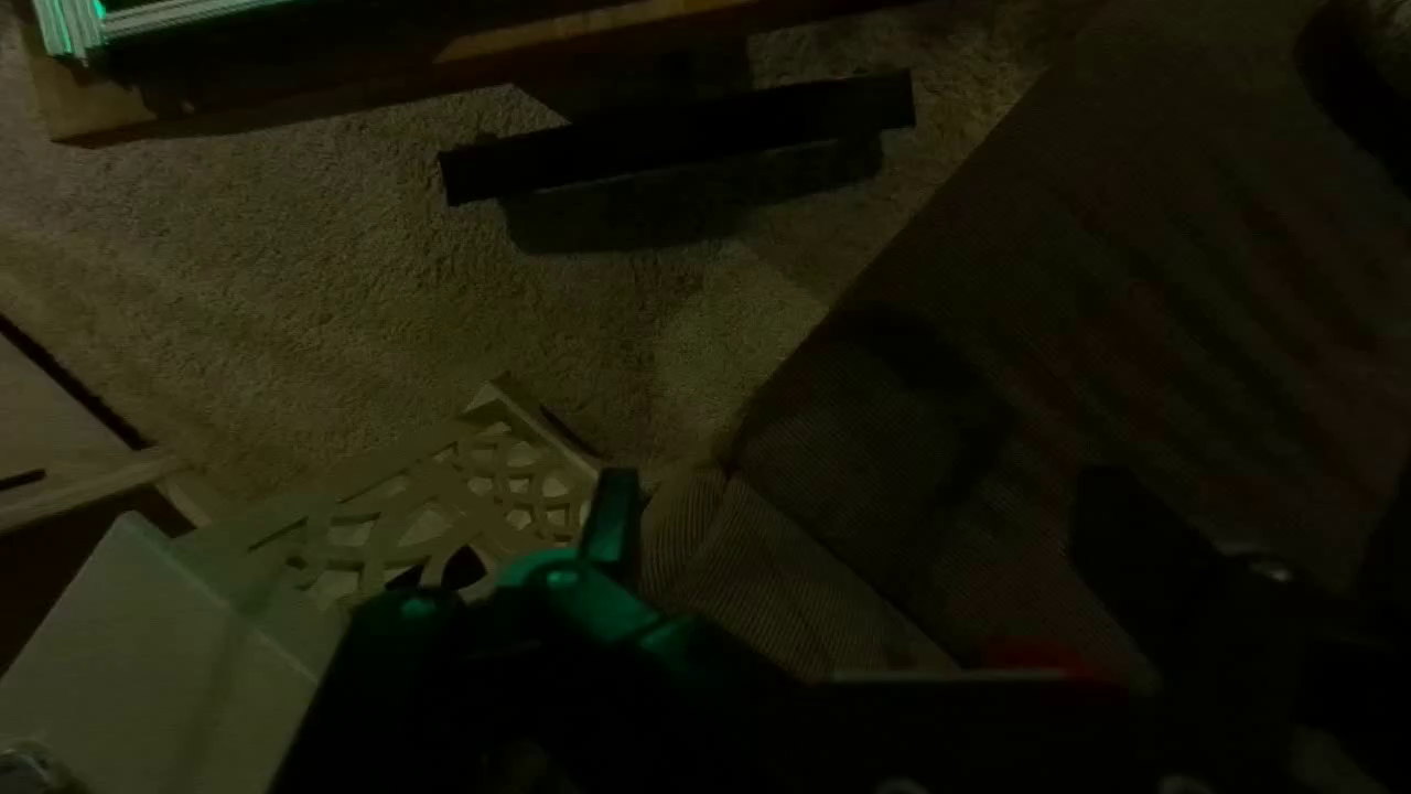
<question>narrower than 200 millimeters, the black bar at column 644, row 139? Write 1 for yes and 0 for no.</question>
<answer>1</answer>
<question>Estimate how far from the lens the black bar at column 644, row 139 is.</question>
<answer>That's 1027 millimeters.</answer>
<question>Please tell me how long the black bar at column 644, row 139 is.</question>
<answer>It's about 612 millimeters long.</answer>
